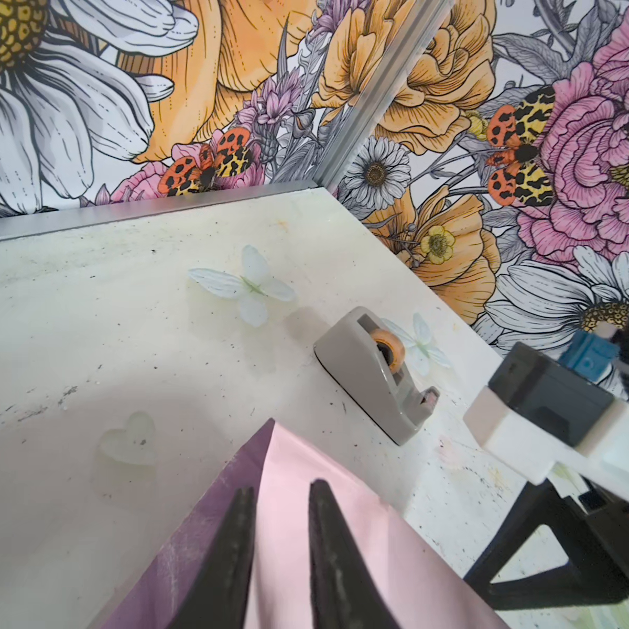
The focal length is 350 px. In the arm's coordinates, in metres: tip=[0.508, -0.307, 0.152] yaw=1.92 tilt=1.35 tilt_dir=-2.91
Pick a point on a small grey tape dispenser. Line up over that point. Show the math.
Small grey tape dispenser: pixel (347, 352)
Going straight down, the gripper lands at: (155, 615)
Error right in the image: about 0.122 m
Error up in the image: about 0.181 m
Image right, in the arm's axes = (cos(yaw), sin(yaw)) = (cos(1.92), sin(1.92)) = (-0.342, 0.940)
Image up, in the arm's axes = (-sin(yaw), cos(yaw)) = (-0.940, -0.342)
Move = error right * image right + error up * image up = 0.122 * (-0.342, 0.940) + 0.181 * (-0.940, -0.342) = (-0.212, 0.053) m
New position = tip + move = (0.508, -0.307) + (-0.212, 0.053) = (0.296, -0.254) m
Length of the move = sqrt((-0.212)^2 + 0.053^2) = 0.219 m
Already lined up (within 0.02 m)? 0.219 >= 0.02, so no
